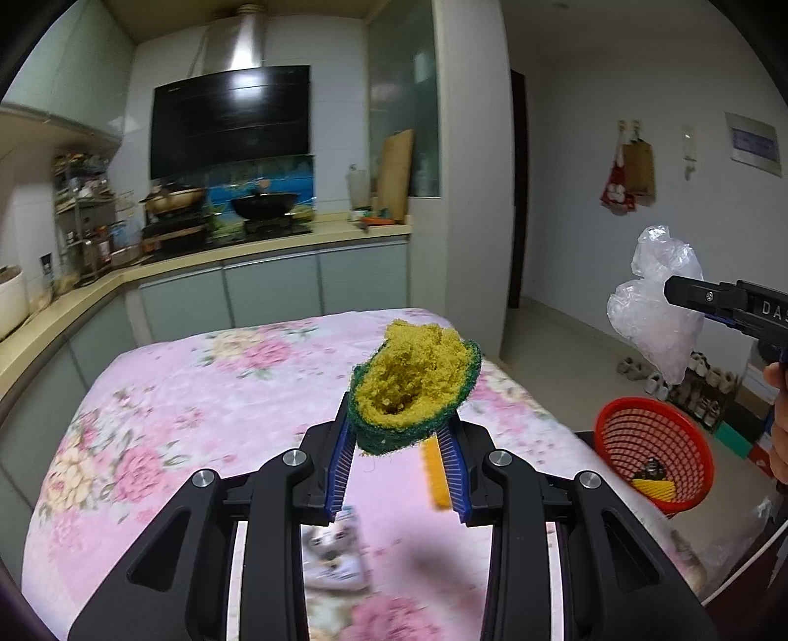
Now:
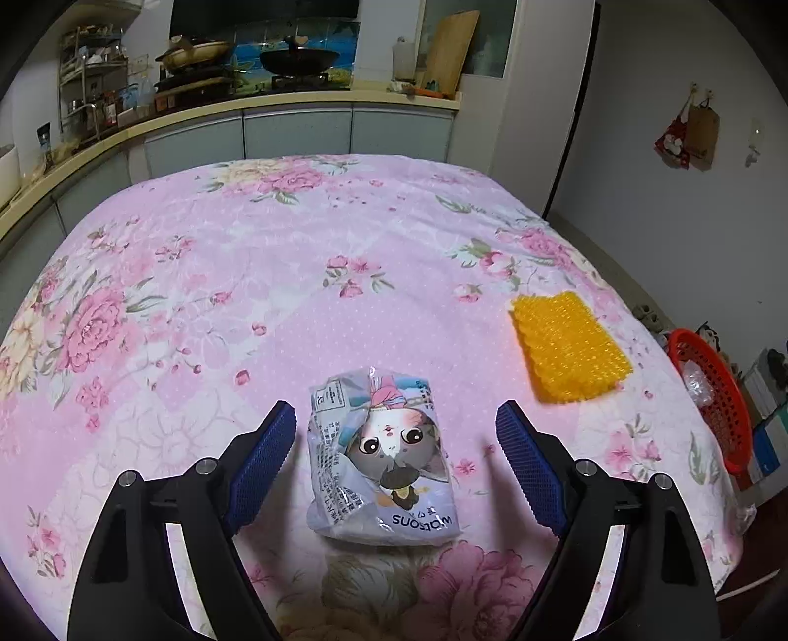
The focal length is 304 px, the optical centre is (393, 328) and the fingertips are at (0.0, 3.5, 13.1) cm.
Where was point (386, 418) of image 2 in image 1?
[326, 528]
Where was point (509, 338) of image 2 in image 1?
[417, 468]
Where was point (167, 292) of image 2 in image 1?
[191, 452]
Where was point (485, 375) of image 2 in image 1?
[396, 496]
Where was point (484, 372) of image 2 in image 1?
[396, 494]
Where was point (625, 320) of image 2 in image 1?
[532, 426]
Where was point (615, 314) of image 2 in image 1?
[521, 424]
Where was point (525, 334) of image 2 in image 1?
[427, 465]
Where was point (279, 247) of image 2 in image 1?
[263, 419]
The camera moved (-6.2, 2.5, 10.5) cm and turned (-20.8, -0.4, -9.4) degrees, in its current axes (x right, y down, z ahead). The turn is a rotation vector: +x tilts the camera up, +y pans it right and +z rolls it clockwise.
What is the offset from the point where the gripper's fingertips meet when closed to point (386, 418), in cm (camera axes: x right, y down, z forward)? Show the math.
Same point in image 1: (326, 528)
Lens distortion: too large to triangulate
Estimated depth ≈ 11.5 cm
Right of the camera = (x - centre x) × depth / focal length = (386 - 393) × 11.5 / 304 = -0.3 cm
Down from the camera = (y - centre y) × depth / focal length = (418 - 328) × 11.5 / 304 = 3.4 cm
Offset = (right, down, depth) - fingertips = (-0.3, 3.4, 11.5) - (0.0, 3.5, 13.1) = (-0.3, -0.1, -1.6) cm
Between the fingers? yes
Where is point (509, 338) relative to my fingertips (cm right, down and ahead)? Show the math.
Same point in image 1: (417, 468)
Lens distortion: small
With the camera's turn undone = (417, 468) rotated by (20.8, 0.4, 9.4) degrees = (404, 351)
Parallax in x = 404 - 509 = -105 px
Pixels from centre = 404 - 393 = 11 px
Depth = (focal length × move right - pixels from centre × move ahead) / parallax = (304 × (-6.2) - 11 × 10.5) / (-105) = (-1884.8 - 115.5) / (-105) = -2000.3 / (-105) = 19.1 cm
Right of the camera ≈ 7.7 cm
Down from the camera ≈ 0.7 cm
Offset = (right, down, depth) - fingertips = (7.7, 0.7, 19.1) - (0.0, 3.5, 13.1) = (7.7, -2.8, 6.0) cm
Between the fingers? no
